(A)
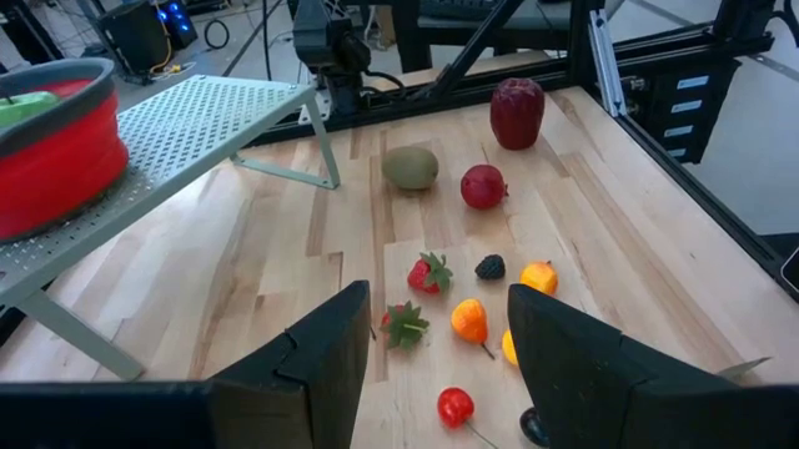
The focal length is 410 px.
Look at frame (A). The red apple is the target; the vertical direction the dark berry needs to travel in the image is up.
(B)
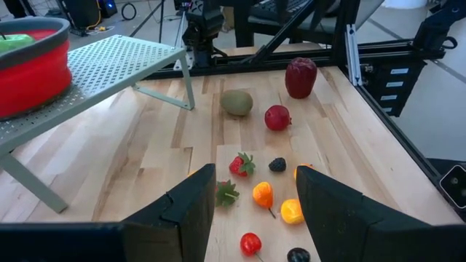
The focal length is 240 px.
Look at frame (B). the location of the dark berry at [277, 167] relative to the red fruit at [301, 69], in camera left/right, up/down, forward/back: 7 centimetres to the left, 18 centimetres down and 12 centimetres back
